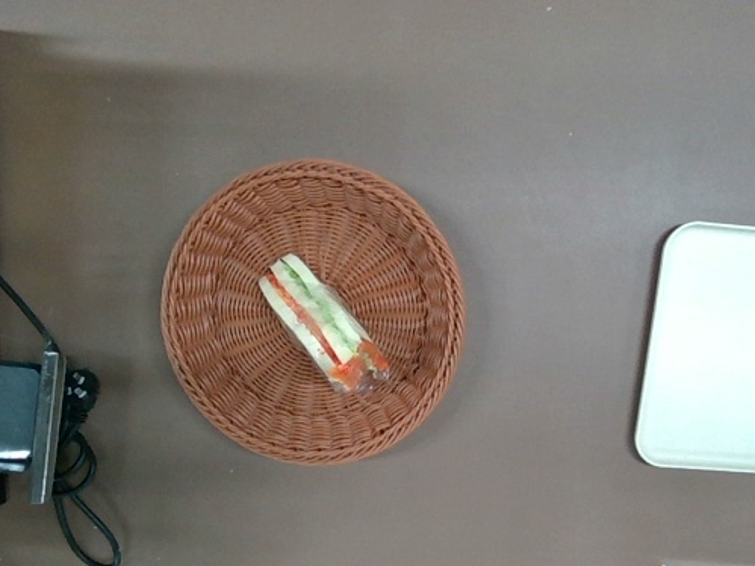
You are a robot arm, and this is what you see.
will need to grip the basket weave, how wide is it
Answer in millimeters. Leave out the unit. 291
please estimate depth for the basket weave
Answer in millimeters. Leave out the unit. 593
